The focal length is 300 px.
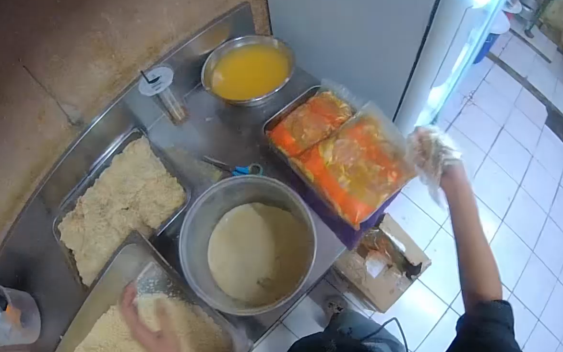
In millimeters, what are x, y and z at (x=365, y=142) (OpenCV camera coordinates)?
(165, -68, 567)

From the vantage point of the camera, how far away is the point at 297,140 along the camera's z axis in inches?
25.05

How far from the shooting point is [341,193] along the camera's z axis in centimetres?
54.7

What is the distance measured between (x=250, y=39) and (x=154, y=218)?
0.475 metres

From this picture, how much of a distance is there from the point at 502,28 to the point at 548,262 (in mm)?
1573

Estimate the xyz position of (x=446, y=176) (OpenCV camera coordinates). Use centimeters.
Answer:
(25.7, -0.1, 41.1)

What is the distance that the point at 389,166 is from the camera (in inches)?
21.37

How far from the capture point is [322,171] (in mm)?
562

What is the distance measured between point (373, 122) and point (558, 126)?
215.4cm

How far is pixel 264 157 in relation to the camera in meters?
0.682

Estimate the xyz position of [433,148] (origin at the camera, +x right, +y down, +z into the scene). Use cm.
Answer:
(24.9, -4.9, 44.0)

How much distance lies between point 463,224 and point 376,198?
0.187 m

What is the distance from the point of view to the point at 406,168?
539 mm

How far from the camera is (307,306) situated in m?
1.256

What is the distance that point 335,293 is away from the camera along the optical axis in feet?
4.073

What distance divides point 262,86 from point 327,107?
261 mm

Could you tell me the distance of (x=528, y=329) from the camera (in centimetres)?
103.6

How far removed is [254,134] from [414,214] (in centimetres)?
97.7
